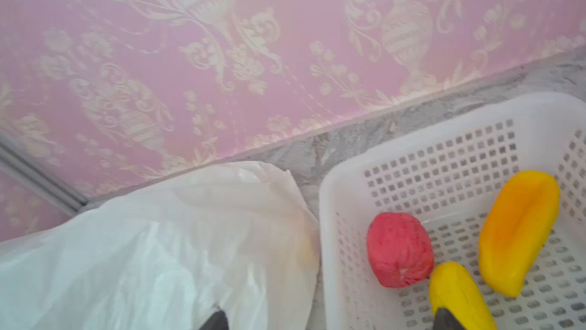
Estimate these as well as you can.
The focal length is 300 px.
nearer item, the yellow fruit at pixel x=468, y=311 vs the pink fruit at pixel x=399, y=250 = The yellow fruit
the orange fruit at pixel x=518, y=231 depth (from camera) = 27.8 centimetres
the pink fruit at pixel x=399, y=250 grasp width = 6.4 centimetres
